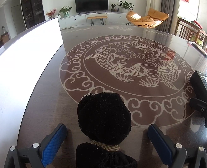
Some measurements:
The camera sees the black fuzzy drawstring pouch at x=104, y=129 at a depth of 7.3 cm.
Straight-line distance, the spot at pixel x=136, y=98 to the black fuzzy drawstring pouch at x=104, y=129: 8.1 cm.
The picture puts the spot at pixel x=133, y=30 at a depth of 39.2 cm.
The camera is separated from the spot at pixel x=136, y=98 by 13.7 cm.
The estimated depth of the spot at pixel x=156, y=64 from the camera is 19.9 cm.
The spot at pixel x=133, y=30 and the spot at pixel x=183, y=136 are 44.7 cm apart.
